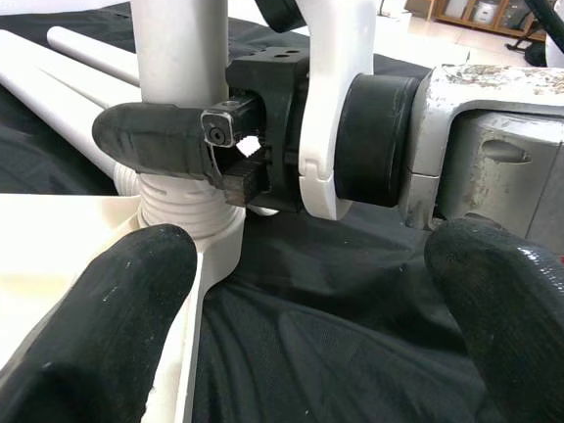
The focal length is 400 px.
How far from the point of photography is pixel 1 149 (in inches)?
10.03

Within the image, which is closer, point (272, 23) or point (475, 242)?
point (475, 242)

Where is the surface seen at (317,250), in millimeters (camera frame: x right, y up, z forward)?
(20, -21, 221)

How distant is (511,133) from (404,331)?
0.364 feet

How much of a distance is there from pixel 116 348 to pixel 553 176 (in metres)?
0.10

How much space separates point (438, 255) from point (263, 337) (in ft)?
0.34

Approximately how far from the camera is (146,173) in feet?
0.53

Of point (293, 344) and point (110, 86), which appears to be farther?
point (110, 86)

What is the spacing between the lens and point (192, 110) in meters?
0.14

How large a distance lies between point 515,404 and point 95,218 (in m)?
0.18

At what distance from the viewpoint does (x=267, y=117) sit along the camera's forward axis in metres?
0.13

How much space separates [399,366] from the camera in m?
0.17

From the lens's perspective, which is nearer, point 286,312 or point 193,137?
point 193,137

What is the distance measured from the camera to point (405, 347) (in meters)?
0.17

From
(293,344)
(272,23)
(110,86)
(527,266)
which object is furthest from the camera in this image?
(110,86)

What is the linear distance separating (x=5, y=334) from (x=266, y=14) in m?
0.15

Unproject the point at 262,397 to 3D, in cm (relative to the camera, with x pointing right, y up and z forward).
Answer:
(-0.7, -7.1, 15.1)

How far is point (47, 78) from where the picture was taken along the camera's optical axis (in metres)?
0.30

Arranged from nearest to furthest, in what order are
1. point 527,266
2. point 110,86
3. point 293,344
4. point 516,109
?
point 527,266 < point 516,109 < point 293,344 < point 110,86

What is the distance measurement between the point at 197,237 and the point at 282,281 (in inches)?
1.92

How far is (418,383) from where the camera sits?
6.35 inches

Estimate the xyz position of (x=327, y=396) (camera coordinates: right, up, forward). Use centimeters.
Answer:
(1.8, -7.2, 15.3)

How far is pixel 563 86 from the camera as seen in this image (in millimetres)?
105
